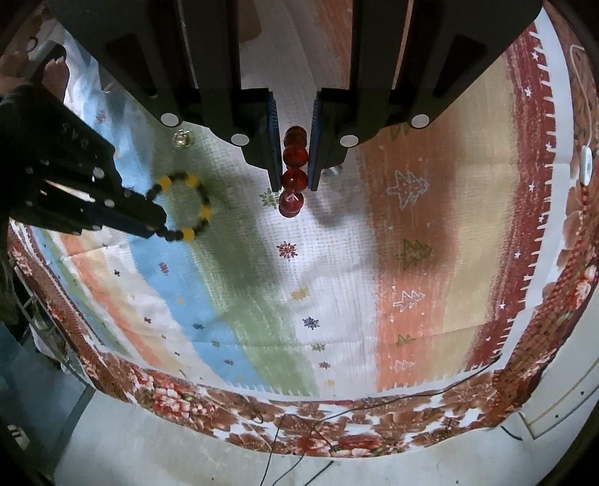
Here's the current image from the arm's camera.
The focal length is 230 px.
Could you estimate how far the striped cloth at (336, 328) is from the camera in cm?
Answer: 29.0 cm
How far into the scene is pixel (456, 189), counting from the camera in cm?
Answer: 17.9 cm
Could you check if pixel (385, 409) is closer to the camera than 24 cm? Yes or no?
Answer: no
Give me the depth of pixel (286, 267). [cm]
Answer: 25.5 cm
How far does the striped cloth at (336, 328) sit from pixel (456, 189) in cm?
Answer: 22.5 cm
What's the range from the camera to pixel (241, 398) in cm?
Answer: 48.5 cm
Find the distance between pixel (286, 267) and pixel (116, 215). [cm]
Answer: 18.1 cm
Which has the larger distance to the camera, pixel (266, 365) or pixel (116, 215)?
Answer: pixel (266, 365)
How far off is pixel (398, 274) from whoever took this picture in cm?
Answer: 23.4 cm
